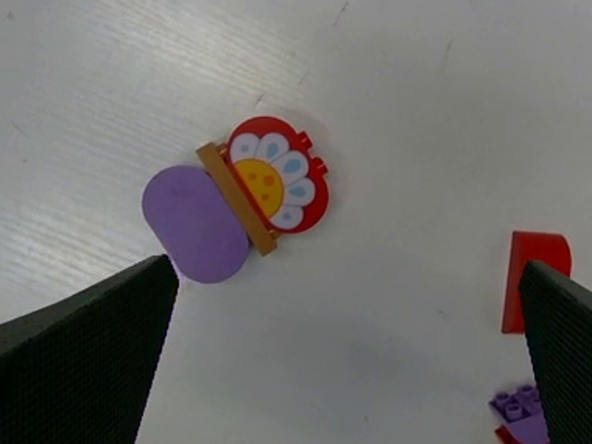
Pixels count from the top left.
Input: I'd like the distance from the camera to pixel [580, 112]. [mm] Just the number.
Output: 350
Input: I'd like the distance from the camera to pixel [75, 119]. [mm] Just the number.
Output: 336
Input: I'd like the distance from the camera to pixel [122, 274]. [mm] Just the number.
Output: 135
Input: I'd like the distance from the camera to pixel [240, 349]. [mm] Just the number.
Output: 357
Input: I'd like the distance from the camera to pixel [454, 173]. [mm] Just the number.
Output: 350
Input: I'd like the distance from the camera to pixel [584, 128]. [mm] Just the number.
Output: 351
